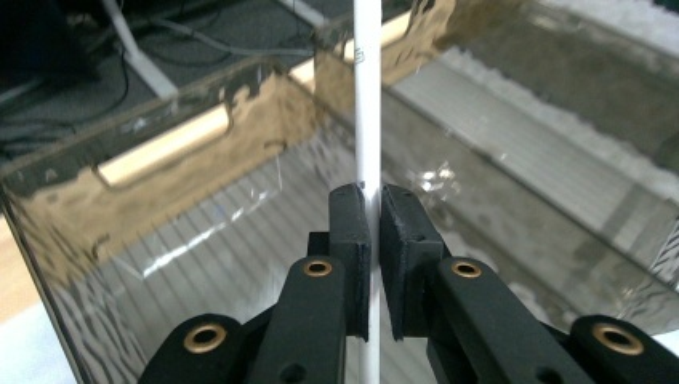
I need to know if the bin wall seen at (x=199, y=136) is closer than 30 centimeters to the camera.
(A) No
(B) Yes
B
I need to know if the point at (x=409, y=183) is closer than 11 centimeters to the camera.
(A) No
(B) Yes
A
I need to know if the point at (x=269, y=47) is closer than 100 centimeters to the camera.
(A) Yes
(B) No
B
I need to know if the point at (x=58, y=239) is closer than 30 centimeters to the camera.
(A) Yes
(B) No
A
I need to know if the point at (x=61, y=68) is closer than 200 centimeters to the camera.
(A) No
(B) Yes
B
I need to know if the point at (x=277, y=183) is closer than 40 centimeters to the camera.
(A) Yes
(B) No
A
What is the depth value of the point at (x=591, y=298)?
(A) 28 centimeters
(B) 18 centimeters
(C) 11 centimeters
B
The point at (x=269, y=16) is how far from the camera?
(A) 91 centimeters
(B) 154 centimeters
(C) 54 centimeters
(D) 32 centimeters
B
